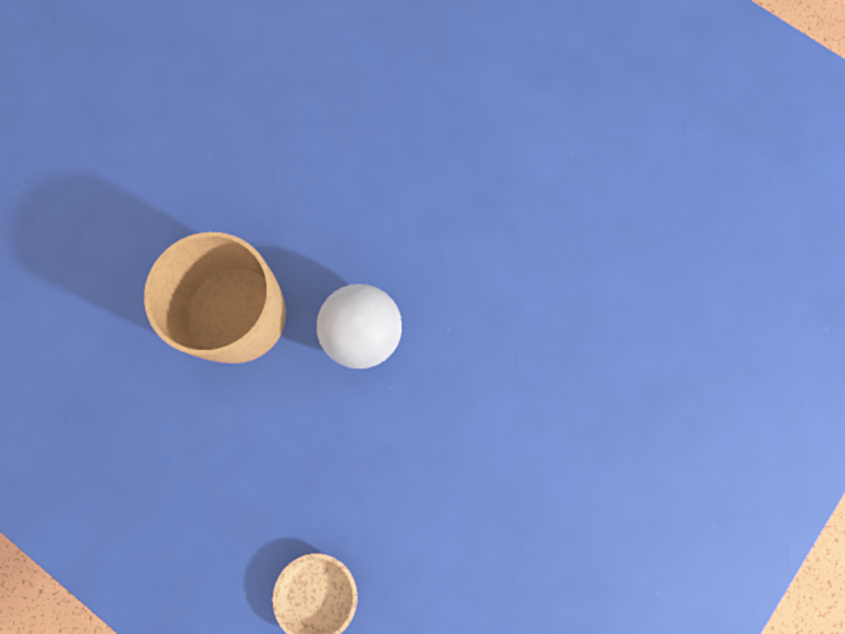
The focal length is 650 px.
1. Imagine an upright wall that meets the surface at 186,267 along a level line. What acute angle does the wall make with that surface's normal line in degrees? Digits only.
87
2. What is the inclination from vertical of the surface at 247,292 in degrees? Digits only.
90
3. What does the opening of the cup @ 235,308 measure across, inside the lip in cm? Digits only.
8.5
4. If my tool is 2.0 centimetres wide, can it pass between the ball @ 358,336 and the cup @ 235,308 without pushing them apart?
Yes
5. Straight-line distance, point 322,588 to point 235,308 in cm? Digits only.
23.4
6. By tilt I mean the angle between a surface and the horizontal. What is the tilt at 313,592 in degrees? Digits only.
0
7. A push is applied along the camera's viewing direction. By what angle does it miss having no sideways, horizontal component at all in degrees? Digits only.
12
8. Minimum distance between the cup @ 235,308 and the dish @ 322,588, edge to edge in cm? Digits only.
15.8
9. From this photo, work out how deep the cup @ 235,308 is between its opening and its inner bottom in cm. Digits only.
7.2
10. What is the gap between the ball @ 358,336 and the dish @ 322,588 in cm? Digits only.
14.3
